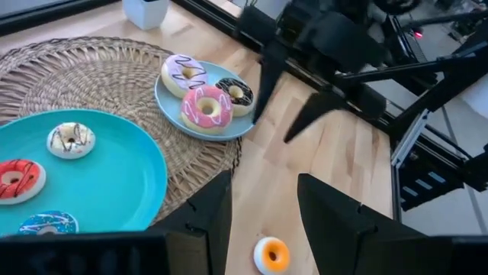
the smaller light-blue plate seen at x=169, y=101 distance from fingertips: 338 mm
